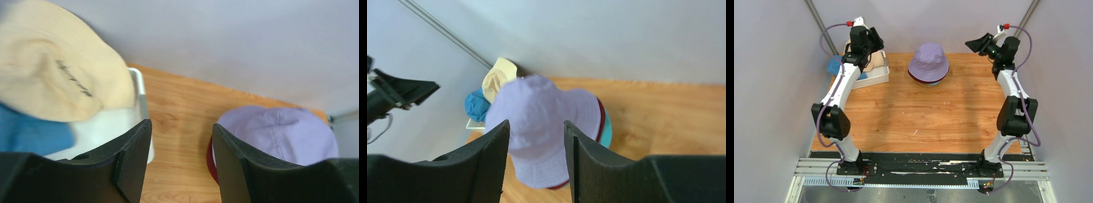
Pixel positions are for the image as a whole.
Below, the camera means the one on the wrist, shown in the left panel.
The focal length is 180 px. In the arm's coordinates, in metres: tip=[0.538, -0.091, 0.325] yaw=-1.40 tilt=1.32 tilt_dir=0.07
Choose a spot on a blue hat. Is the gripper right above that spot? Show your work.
Blue hat: pixel (29, 135)
Going straight down, the gripper lands at: (133, 163)
Offset right in the picture ≈ -0.193 m
Offset up in the picture ≈ 0.031 m
Picture right, in the arm's axes = (cos(yaw), sin(yaw)) = (cos(-1.40), sin(-1.40)) = (0.170, -0.985)
Picture up, in the arm's axes = (-sin(yaw), cos(yaw)) = (0.985, 0.170)
Move = offset right * picture right + offset up * picture up = -0.193 * (0.170, -0.985) + 0.031 * (0.985, 0.170) = (-0.002, 0.195) m
Target = tip + move = (0.538, -0.091) + (-0.002, 0.195) = (0.536, 0.104) m
Distance to move = sqrt((-0.002)^2 + 0.195^2) = 0.195 m
Lined up (within 0.02 m)? 0.195 >= 0.02, so no
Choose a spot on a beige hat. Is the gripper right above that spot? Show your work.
Beige hat: pixel (55, 72)
Going straight down, the gripper lands at: (133, 163)
Offset right in the picture ≈ -0.173 m
Offset up in the picture ≈ 0.139 m
Picture right, in the arm's axes = (cos(yaw), sin(yaw)) = (cos(-1.40), sin(-1.40)) = (0.170, -0.985)
Picture up, in the arm's axes = (-sin(yaw), cos(yaw)) = (0.985, 0.170)
Move = offset right * picture right + offset up * picture up = -0.173 * (0.170, -0.985) + 0.139 * (0.985, 0.170) = (0.108, 0.194) m
Target = tip + move = (0.538, -0.091) + (0.108, 0.194) = (0.646, 0.103) m
Distance to move = sqrt(0.108^2 + 0.194^2) = 0.222 m
Lined up (within 0.02 m)? 0.222 >= 0.02, so no
